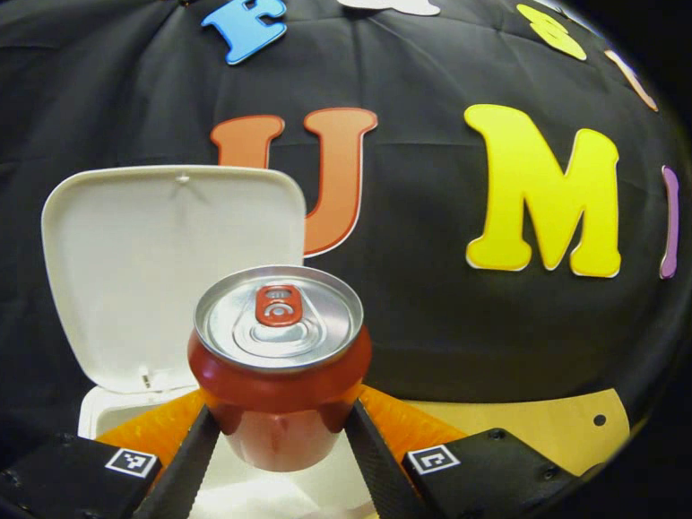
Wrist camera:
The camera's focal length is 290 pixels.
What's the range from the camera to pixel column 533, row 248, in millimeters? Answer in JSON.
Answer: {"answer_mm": 392}
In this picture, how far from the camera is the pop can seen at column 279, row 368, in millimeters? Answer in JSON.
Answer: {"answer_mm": 75}
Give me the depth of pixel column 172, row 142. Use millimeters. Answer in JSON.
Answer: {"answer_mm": 465}
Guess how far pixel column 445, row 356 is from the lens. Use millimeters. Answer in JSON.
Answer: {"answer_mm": 459}
